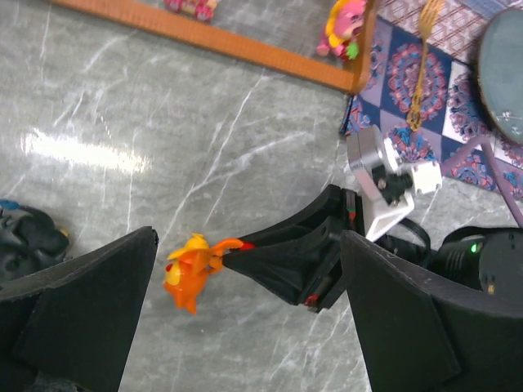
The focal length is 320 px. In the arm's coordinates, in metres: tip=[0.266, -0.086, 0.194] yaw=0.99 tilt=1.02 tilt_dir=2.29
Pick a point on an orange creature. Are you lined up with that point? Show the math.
Orange creature: pixel (198, 260)
Going straight down, the gripper lands at: (182, 228)
Gap right in the picture ≈ 0.008 m
Gap up in the picture ≈ -0.027 m
Picture right, in the arm's axes = (cos(yaw), sin(yaw)) = (cos(0.99), sin(0.99)) = (0.549, 0.836)
Picture up, in the arm's axes = (-sin(yaw), cos(yaw)) = (-0.836, 0.549)
Move = gap right × picture right + gap up × picture up = 0.008 × (0.549, 0.836) + (-0.027) × (-0.836, 0.549) = (0.027, -0.008) m
New position = tip + move = (0.266, -0.086) + (0.027, -0.008) = (0.293, -0.094) m
Length of the move = √(0.027² + (-0.008)²) = 0.028 m
Lined up (within 0.02 m)? 0.028 ≥ 0.02, so no
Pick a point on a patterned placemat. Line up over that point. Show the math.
Patterned placemat: pixel (454, 116)
Going straight down, the gripper lands at: (182, 228)
Gap right in the picture ≈ 0.382 m
Gap up in the picture ≈ 0.166 m
Picture right, in the arm's axes = (cos(yaw), sin(yaw)) = (cos(0.99), sin(0.99)) = (0.549, 0.836)
Picture up, in the arm's axes = (-sin(yaw), cos(yaw)) = (-0.836, 0.549)
Move = gap right × picture right + gap up × picture up = 0.382 × (0.549, 0.836) + 0.166 × (-0.836, 0.549) = (0.071, 0.410) m
New position = tip + move = (0.266, -0.086) + (0.071, 0.410) = (0.337, 0.324) m
Length of the move = √(0.071² + 0.410²) = 0.416 m
Lined up already (within 0.02 m)? 0.416 ≥ 0.02, so no
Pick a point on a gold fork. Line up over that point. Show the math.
Gold fork: pixel (413, 118)
Going straight down, the gripper lands at: (182, 228)
Gap right in the picture ≈ 0.298 m
Gap up in the picture ≈ 0.150 m
Picture right, in the arm's axes = (cos(yaw), sin(yaw)) = (cos(0.99), sin(0.99)) = (0.549, 0.836)
Picture up, in the arm's axes = (-sin(yaw), cos(yaw)) = (-0.836, 0.549)
Move = gap right × picture right + gap up × picture up = 0.298 × (0.549, 0.836) + 0.150 × (-0.836, 0.549) = (0.038, 0.331) m
New position = tip + move = (0.266, -0.086) + (0.038, 0.331) = (0.304, 0.245) m
Length of the move = √(0.038² + 0.331²) = 0.333 m
Lined up already (within 0.02 m)? 0.333 ≥ 0.02, so no
